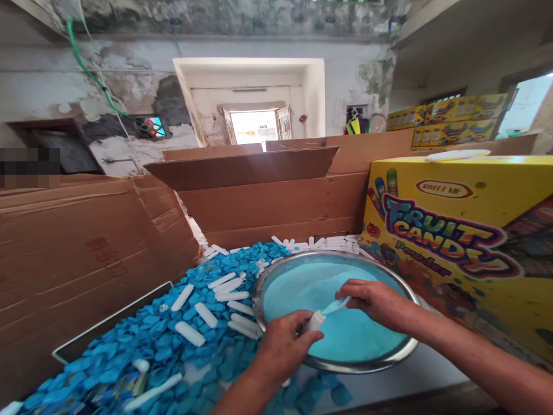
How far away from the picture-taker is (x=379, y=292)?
0.259m

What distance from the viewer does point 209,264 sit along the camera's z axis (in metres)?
0.645

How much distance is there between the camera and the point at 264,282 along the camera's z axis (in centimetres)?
50.9

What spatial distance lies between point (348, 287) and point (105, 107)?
3.555 meters

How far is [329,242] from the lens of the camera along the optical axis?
2.531 feet

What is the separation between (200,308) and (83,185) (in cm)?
46.3

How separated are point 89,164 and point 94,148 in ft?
3.680

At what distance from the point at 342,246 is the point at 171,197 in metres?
0.699

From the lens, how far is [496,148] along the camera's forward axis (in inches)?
25.86

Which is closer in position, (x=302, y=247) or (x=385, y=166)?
(x=385, y=166)

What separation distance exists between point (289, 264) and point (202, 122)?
3.962 meters

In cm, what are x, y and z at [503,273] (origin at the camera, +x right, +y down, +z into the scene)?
(39.6, 15.2, 30.7)

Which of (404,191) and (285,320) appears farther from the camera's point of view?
(404,191)

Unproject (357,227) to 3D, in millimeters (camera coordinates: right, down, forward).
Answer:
(358, 115, 790)

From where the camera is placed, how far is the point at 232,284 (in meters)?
0.540

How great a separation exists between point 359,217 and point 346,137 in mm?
416

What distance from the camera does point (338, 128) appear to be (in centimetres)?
295.6

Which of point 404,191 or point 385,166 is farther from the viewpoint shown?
point 385,166

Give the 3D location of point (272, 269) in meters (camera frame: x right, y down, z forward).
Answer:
(-0.010, 0.249, 0.545)

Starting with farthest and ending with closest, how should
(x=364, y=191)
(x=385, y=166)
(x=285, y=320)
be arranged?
(x=364, y=191) > (x=385, y=166) > (x=285, y=320)

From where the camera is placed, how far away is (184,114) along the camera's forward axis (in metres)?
2.604

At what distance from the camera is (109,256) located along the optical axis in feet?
1.388

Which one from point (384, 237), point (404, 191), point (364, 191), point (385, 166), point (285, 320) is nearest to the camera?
point (285, 320)
